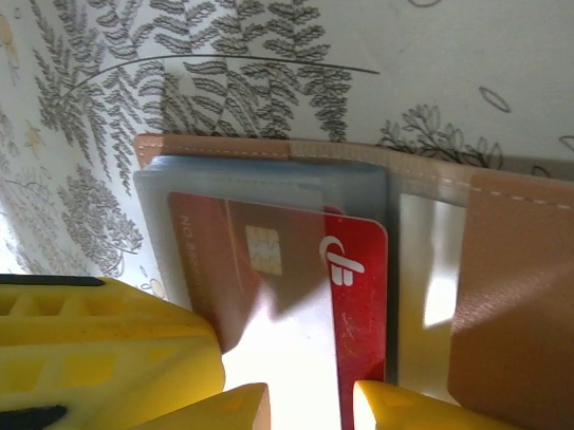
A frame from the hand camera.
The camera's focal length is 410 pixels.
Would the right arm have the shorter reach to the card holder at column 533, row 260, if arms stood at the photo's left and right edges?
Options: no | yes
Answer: yes
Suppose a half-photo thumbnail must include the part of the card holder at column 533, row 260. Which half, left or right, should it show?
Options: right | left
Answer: right
